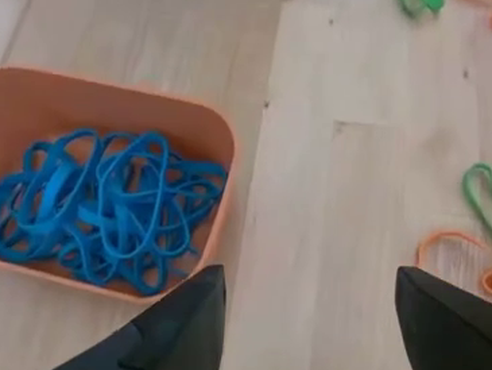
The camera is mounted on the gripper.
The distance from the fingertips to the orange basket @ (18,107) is 22cm.
